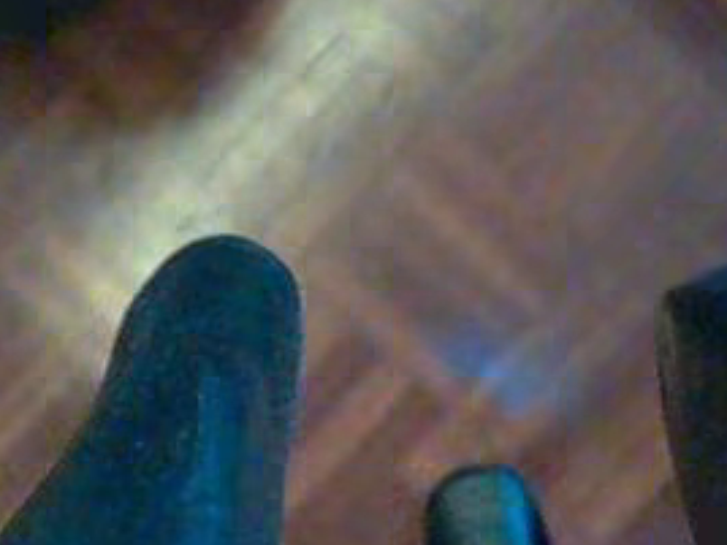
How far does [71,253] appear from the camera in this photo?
27.23 inches

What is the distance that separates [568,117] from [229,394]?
614 mm

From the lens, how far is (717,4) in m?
0.649

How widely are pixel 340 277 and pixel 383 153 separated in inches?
3.18

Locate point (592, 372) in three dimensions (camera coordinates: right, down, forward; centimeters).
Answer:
(13.7, 6.0, 65.8)

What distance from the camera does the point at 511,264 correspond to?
668 millimetres

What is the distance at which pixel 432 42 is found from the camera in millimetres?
672

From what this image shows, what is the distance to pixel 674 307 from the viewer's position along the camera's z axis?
0.102m

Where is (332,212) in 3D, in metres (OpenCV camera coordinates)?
(-0.019, -0.036, 0.678)

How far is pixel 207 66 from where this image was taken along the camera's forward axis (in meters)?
0.684

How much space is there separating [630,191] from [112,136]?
31.9 centimetres

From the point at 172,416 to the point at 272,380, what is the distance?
14mm

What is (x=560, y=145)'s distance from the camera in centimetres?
66.3

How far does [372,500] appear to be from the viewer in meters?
0.675

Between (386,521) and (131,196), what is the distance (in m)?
0.254

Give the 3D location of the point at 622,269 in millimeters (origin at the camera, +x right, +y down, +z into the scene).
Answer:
(155, -1, 658)

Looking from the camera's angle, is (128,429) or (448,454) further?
(448,454)

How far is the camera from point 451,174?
2.206 feet

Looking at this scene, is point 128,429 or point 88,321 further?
point 88,321

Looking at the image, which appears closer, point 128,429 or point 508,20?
point 128,429

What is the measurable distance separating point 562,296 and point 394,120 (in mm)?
148
